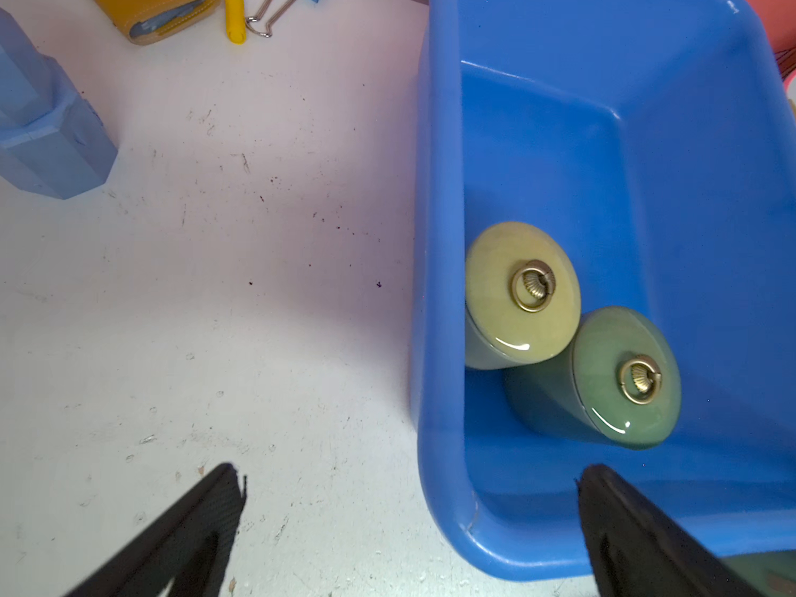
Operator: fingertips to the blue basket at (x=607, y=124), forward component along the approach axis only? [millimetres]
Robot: roughly 371 millimetres
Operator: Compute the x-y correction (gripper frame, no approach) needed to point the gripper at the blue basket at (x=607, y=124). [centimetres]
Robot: 22.4 centimetres to the right / 5.5 centimetres up
